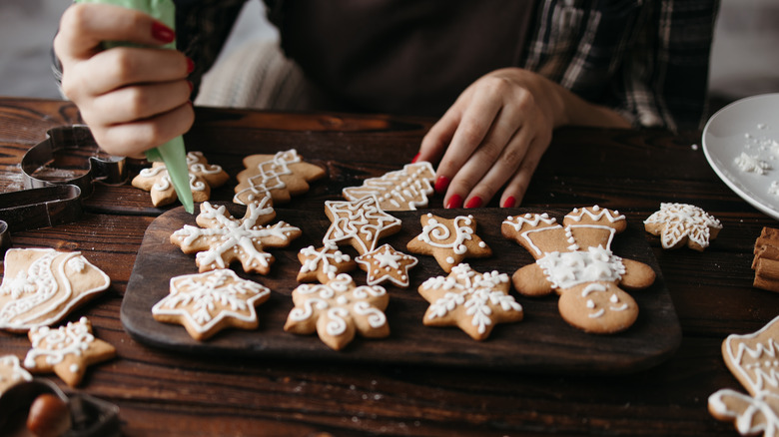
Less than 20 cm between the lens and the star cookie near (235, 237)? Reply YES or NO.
NO
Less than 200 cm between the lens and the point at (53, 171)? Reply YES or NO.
YES
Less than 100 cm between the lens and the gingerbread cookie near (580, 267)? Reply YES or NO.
YES
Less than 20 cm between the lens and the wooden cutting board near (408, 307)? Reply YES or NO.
NO
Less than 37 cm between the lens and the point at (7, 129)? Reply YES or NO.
NO
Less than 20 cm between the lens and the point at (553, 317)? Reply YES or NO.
NO
